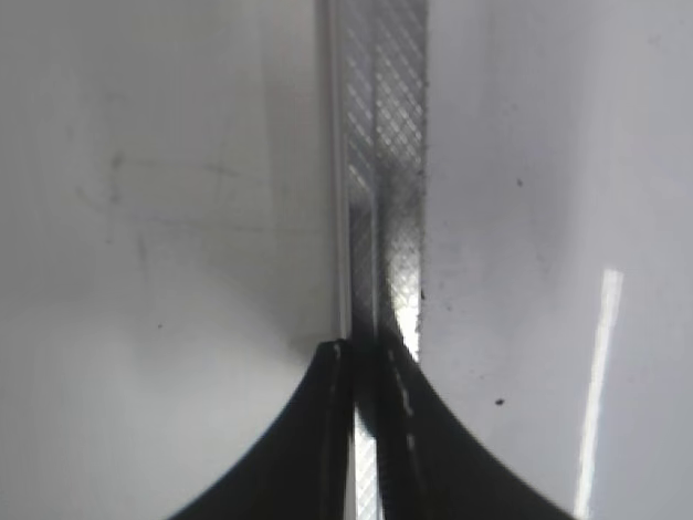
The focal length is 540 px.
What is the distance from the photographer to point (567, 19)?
4.04 inches

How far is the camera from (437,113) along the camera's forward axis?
0.105 metres

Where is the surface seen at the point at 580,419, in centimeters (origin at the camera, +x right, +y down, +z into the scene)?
(5.8, 3.9, 13.7)

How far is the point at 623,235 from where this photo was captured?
12.0 cm

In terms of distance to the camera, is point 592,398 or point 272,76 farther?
point 592,398

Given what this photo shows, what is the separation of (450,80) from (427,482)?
0.232 feet

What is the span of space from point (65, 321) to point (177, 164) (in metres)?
0.041

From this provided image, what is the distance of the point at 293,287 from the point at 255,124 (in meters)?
0.036

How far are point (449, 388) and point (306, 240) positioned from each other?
1.89 inches

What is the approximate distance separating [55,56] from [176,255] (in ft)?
0.138

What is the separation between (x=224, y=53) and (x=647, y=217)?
0.095 metres

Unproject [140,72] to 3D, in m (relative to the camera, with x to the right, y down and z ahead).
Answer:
(-0.038, -0.035, 0.100)

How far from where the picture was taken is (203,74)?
101 millimetres

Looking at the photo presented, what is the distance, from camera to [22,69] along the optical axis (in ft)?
0.317

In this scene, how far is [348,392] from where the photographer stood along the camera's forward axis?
0.325 feet

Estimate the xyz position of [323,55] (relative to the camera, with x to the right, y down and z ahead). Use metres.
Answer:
(-0.004, -0.038, 0.101)

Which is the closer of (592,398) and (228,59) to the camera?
(228,59)

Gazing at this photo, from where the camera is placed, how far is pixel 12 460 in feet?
0.405

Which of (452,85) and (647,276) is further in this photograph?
(647,276)

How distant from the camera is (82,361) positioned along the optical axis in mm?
118

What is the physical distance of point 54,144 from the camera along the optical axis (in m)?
0.102
